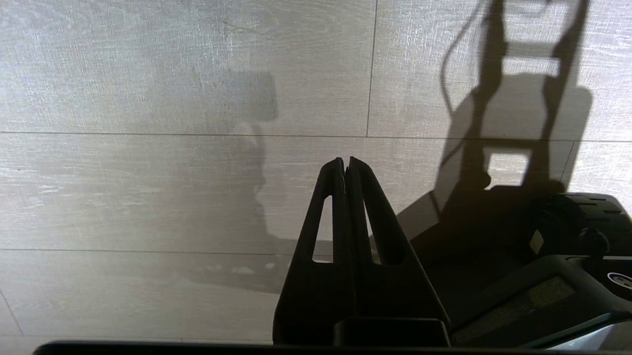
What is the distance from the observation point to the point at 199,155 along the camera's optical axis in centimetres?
44.2

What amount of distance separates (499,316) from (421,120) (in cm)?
24.2

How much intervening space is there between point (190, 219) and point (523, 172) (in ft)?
1.597

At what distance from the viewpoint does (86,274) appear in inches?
21.17

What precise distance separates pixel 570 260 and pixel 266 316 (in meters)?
0.455

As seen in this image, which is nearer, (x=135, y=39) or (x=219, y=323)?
(x=135, y=39)

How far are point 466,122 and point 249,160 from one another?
0.295 m

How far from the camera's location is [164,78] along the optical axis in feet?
1.318

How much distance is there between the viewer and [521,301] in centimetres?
28.8

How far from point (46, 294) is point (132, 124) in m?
0.384

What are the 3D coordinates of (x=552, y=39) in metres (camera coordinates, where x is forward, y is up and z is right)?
(0.376, 0.166, 0.278)

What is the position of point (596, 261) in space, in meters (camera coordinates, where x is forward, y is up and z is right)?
(0.297, -0.076, 0.261)

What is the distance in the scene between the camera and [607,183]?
450mm

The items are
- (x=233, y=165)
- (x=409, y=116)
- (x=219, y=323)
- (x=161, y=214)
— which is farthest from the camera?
(x=219, y=323)

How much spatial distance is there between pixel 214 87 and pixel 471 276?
0.429 meters

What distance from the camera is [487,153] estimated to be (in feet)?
1.428

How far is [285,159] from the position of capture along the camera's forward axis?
0.443m

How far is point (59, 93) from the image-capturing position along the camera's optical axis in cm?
41.3

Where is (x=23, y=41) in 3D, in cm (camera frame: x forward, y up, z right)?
(38.9, 16.9, -35.8)

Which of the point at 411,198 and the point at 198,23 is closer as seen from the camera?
the point at 198,23

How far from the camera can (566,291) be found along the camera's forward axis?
0.268 meters

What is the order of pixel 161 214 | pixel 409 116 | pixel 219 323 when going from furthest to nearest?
pixel 219 323 > pixel 161 214 > pixel 409 116
